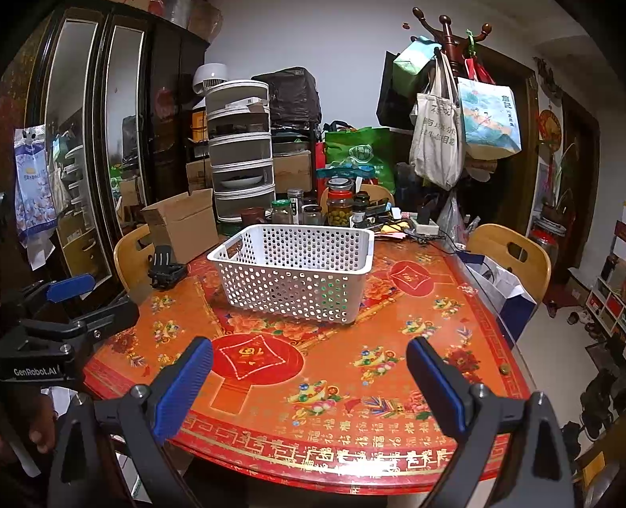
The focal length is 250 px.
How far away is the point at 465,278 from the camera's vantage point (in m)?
0.573

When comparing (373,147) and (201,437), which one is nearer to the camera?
(201,437)

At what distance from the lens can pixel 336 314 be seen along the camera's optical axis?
0.420 m

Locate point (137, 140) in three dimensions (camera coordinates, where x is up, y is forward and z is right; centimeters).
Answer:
(56.0, 85.0, -83.3)

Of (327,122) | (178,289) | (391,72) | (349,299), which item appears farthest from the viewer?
(327,122)

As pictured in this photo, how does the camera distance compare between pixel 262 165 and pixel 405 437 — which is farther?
pixel 262 165

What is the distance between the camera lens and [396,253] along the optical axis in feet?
2.350

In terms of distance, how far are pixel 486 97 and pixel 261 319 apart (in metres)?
1.174

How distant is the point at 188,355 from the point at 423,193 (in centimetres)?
149.4

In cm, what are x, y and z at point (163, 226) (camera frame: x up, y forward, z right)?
(8.5, 60.2, -42.7)

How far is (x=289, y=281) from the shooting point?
1.315 ft

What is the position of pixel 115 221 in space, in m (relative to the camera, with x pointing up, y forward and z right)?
(0.160, 0.813, -0.869)

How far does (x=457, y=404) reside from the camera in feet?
0.195

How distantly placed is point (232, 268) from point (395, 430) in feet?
1.222

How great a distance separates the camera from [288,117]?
1.171 metres

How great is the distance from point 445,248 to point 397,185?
72.8 centimetres

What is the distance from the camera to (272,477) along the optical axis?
0.192 m

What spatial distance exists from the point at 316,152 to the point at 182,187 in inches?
33.25

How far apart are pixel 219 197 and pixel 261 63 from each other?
1319 millimetres

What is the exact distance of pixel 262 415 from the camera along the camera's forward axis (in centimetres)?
27.0

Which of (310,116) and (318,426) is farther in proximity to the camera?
(310,116)

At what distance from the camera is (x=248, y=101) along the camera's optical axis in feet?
2.260

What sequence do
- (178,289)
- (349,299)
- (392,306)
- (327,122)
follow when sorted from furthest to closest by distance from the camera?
(327,122) → (178,289) → (392,306) → (349,299)
